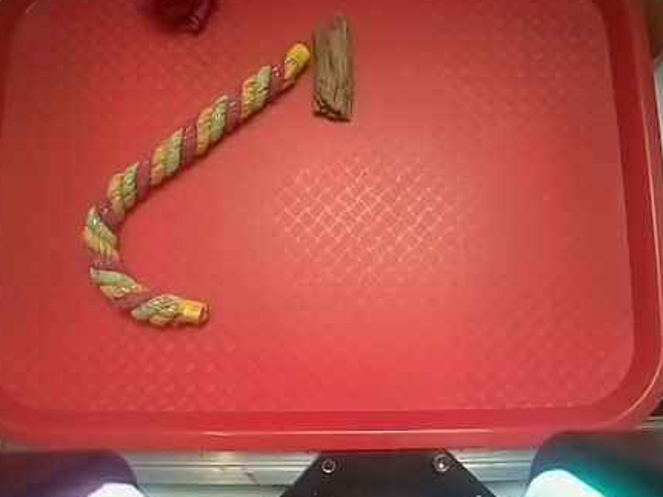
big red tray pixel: (500, 303)
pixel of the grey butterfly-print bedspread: not in the image
